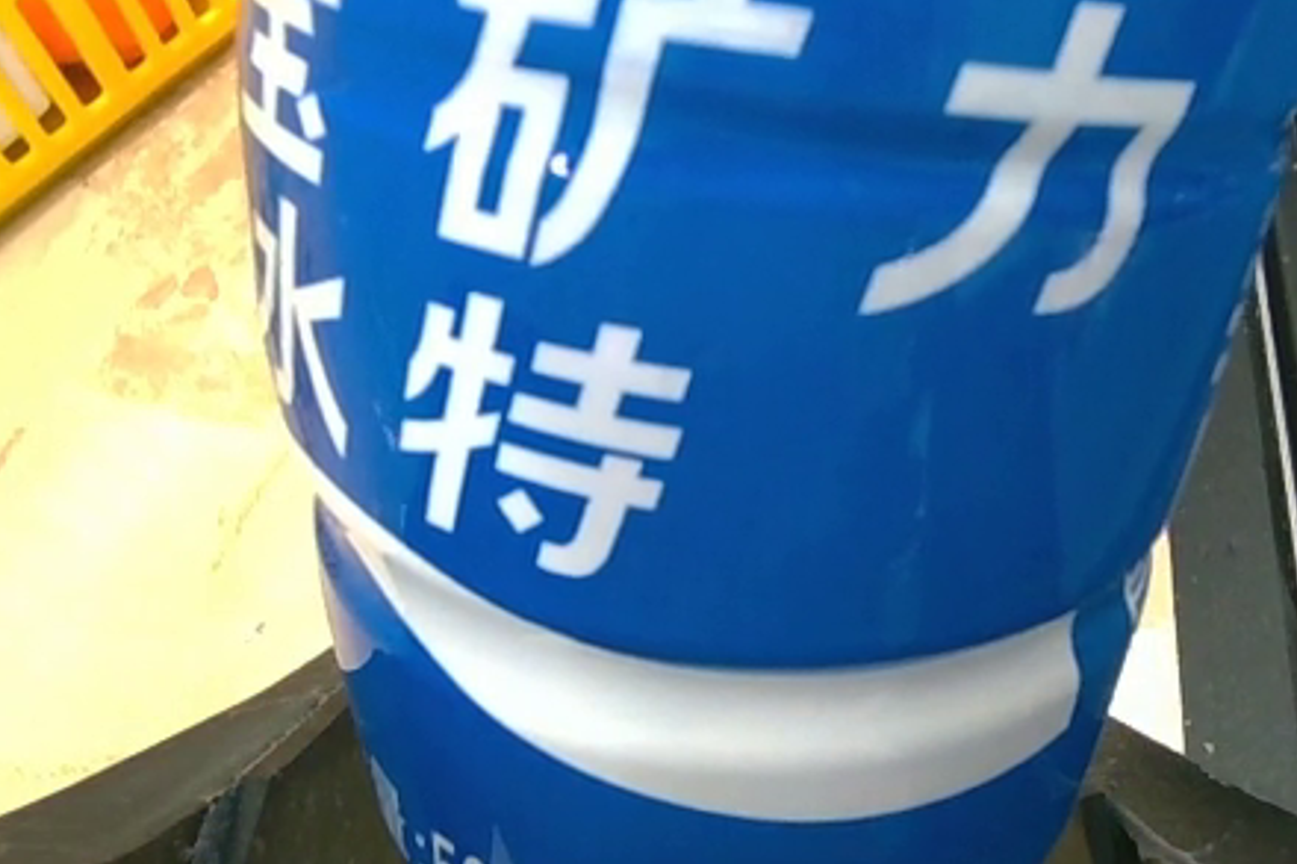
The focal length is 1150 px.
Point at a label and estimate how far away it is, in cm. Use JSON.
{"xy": [767, 131], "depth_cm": 4.6}
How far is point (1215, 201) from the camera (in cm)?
5.3
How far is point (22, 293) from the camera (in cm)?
34.8
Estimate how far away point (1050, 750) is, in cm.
6.8
